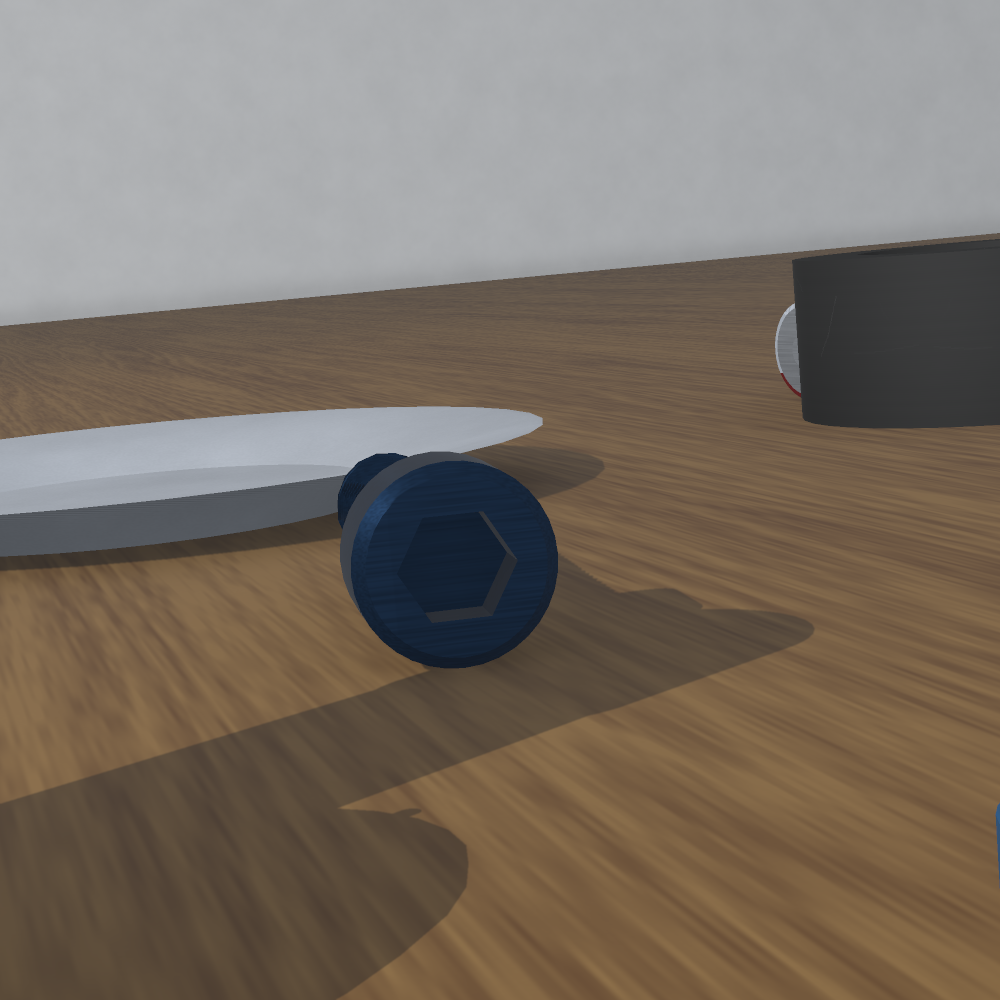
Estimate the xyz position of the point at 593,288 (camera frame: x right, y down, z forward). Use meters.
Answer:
(0.098, -0.222, 2.132)

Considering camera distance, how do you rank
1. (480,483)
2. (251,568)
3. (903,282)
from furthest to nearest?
1. (903,282)
2. (251,568)
3. (480,483)

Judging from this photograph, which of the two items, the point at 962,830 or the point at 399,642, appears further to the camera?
the point at 399,642

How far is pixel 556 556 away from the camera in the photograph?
30.2cm

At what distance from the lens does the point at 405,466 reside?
0.996 ft

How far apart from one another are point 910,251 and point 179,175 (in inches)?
89.78

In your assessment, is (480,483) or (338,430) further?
(338,430)

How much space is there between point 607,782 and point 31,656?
0.141 m

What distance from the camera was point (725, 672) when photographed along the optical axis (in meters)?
0.284

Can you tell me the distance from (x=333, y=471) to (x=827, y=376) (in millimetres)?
149

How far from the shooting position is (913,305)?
562mm

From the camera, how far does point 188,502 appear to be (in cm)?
44.4

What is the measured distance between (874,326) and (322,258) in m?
2.362

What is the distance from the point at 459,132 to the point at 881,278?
2.412 metres

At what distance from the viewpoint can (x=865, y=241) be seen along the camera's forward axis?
3.132m

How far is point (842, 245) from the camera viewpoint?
3121 mm

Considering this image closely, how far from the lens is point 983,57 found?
3.160 metres

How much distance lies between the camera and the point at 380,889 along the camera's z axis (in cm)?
20.2

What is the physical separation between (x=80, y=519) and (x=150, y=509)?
15 mm

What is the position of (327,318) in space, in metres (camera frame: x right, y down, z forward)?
(-0.162, -0.171, 1.914)

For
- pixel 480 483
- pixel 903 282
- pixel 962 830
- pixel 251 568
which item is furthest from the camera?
pixel 903 282

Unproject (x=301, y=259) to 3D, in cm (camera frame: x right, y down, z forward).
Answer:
(-28.1, -34.0, 287.8)

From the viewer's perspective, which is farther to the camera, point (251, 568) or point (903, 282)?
point (903, 282)
